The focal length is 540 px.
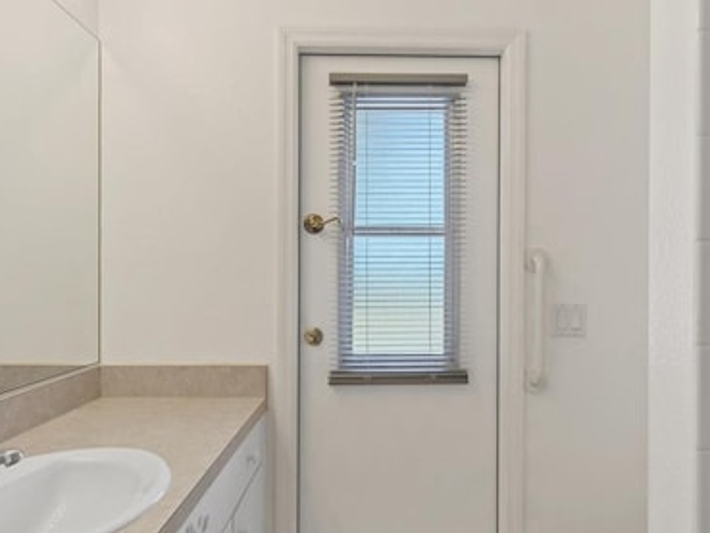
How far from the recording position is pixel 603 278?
6.02 ft

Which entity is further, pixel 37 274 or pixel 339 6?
pixel 339 6

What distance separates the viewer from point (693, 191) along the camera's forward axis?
78cm

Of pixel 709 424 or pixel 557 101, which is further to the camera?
pixel 557 101

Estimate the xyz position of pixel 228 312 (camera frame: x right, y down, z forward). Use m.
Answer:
(-0.42, 0.16, 1.82)

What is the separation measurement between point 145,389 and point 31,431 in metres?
0.42

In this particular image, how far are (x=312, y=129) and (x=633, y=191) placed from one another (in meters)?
1.11

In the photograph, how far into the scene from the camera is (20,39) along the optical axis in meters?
1.47

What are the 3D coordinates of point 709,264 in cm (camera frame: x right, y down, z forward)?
(50, 0, 77)

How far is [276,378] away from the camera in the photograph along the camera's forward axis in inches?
71.0

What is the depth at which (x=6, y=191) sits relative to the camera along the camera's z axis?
1.43m

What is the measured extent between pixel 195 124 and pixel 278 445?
1.11m

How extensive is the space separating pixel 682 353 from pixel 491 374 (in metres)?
1.09

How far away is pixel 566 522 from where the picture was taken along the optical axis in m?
1.80

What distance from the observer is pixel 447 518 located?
1836mm

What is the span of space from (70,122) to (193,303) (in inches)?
26.3

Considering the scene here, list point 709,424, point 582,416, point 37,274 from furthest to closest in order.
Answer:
point 582,416 > point 37,274 > point 709,424

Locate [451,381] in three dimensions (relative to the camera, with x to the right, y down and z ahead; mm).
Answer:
(329, 397, 1847)

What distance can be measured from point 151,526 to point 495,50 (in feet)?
5.60

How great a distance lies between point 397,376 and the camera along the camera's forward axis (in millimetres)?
1843

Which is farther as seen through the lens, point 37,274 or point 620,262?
point 620,262

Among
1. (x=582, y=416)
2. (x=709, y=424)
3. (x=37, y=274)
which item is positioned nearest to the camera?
(x=709, y=424)

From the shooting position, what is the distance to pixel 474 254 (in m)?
1.89
